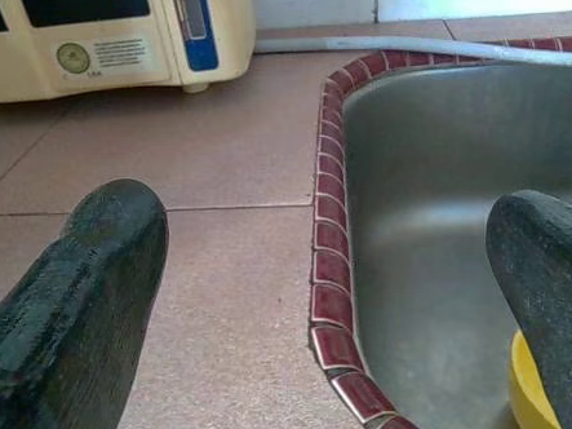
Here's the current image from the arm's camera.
Query: What depth does the camera see the surface at (36, 66) at? In centimetres, please. No need to be exact.
Result: About 32cm from the camera.
Query: what is distance between the surface at (537, 48) and the surface at (35, 278)
In centimetres, please. No need to be exact.
Result: Somewhere around 41cm.
Query: Estimate, in the real 3D scene, the distance from the surface at (36, 66) to the surface at (550, 322). In centimetres, please. No need to be exact.
Result: 33cm
Query: What distance is the surface at (473, 101) from the camera at? In centimetres, please. No need to be exact.
Result: Somewhere near 40cm.
Query: What is the depth value of the surface at (550, 322)? In centimetres, please. No need to be exact.
Result: Somewhere near 8cm.
Query: When you look at this photo, can you tell me which of the two, the surface at (35, 278) or the surface at (537, 48), is positioned farther away from the camera that took it?
Result: That's the surface at (537, 48).
Query: Is the surface at (220, 74) more than 20cm from where the picture was taken?
Result: Yes
Query: How far is the surface at (3, 392) from me, looking through this camera? In centimetres, please. No need to be exact.
Result: The camera is 6cm from the surface at (3, 392).
